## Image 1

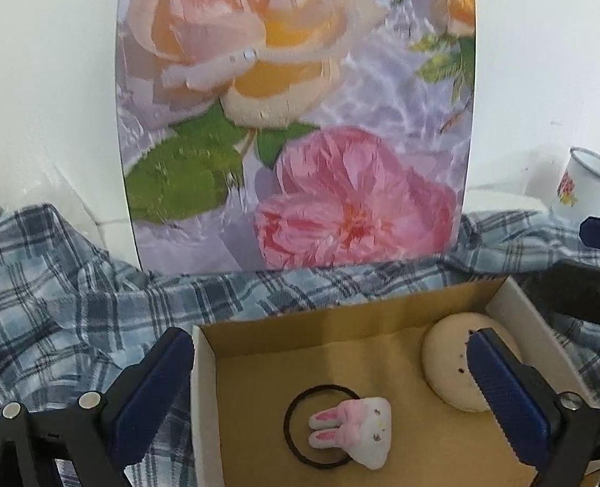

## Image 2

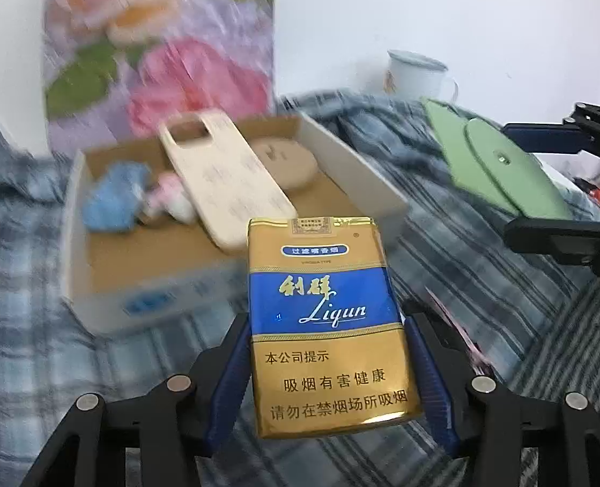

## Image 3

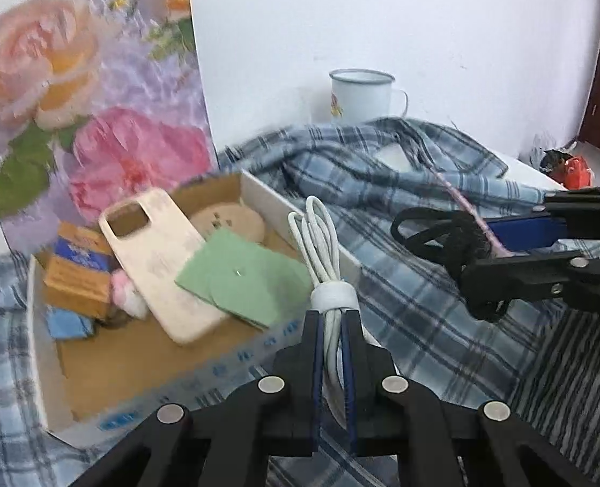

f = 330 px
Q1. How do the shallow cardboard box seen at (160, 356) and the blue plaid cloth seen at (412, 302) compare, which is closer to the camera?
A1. The shallow cardboard box

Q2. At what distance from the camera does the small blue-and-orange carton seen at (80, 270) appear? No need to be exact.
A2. 21 cm

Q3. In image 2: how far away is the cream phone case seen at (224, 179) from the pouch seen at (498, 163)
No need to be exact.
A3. 20 cm

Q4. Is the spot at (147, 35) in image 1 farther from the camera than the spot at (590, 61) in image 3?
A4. Nope

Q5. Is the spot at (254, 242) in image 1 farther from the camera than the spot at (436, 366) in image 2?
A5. Yep

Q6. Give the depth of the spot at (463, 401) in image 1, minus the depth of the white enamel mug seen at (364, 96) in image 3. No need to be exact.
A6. -27 cm

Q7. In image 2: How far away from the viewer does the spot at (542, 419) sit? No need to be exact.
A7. 6 cm

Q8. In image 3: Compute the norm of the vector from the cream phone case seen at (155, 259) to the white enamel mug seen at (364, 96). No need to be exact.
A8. 38 cm

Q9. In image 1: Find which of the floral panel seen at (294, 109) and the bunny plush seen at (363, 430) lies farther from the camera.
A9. The floral panel

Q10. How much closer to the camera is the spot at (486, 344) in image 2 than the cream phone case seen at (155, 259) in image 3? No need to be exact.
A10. 5 cm

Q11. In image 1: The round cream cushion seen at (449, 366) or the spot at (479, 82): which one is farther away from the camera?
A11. The spot at (479, 82)

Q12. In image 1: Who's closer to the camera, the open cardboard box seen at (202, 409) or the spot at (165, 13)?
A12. The open cardboard box seen at (202, 409)

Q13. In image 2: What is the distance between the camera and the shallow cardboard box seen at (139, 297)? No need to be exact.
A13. 16 cm

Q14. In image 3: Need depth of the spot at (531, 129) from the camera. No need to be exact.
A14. 132 cm

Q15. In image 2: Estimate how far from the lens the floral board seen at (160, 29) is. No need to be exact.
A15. 30 cm

